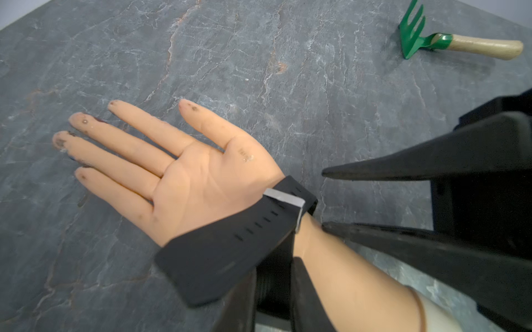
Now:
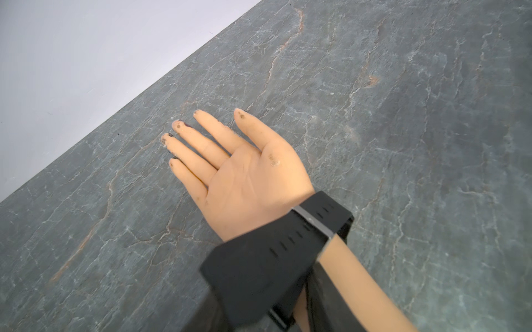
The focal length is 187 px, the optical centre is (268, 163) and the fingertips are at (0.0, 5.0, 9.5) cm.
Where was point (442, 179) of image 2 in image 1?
[344, 153]
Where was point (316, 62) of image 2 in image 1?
[225, 44]
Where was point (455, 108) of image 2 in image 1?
[345, 92]
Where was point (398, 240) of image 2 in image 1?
[322, 211]
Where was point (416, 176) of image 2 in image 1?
[328, 153]
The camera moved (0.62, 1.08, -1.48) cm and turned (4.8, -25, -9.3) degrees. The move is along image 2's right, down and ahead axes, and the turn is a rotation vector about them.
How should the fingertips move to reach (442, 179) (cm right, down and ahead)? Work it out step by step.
Match in image 1: (344, 153)
Lens distortion: small
Without the rotation = (344, 153) rotated by (-4.8, 25, 9.3) degrees = (469, 193)
Parallax in x = 469 - 442 = 27 px
Pixels from centre = 469 - 268 = 201 px
Depth = (focal length * move right - pixels from centre * move ahead) / parallax = (187 * 0.62 - 201 * (-1.48)) / 27 = (115.94 - (-297.48)) / 27 = 413.42 / 27 = 15.3 cm
Right of the camera = (x - centre x) * depth / focal length = (442 - 268) * 15.3 / 187 = 14.2 cm
Down from the camera = (y - centre y) * depth / focal length = (179 - 163) * 15.3 / 187 = 1.3 cm
From the fingertips = (right, down, depth) - fingertips = (14.2, 1.3, 15.3) - (0.0, 5.0, 9.5) = (14.2, -3.7, 5.8) cm
Between the fingers? no
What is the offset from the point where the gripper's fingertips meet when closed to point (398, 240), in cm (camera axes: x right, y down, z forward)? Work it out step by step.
Match in image 1: (322, 211)
Lens distortion: small
Without the rotation = (322, 211) rotated by (-4.8, 25, 9.3) degrees = (421, 262)
Parallax in x = 421 - 398 = 23 px
Pixels from centre = 421 - 268 = 153 px
Depth = (focal length * move right - pixels from centre * move ahead) / parallax = (187 * 0.62 - 153 * (-1.48)) / 23 = (115.94 - (-226.44)) / 23 = 342.38 / 23 = 14.9 cm
Right of the camera: about 10.4 cm
Down from the camera: about 5.8 cm
From the fingertips = (right, down, depth) - fingertips = (10.4, 5.8, 14.9) - (0.0, 5.0, 9.5) = (10.4, 0.8, 5.4) cm
Between the fingers? no
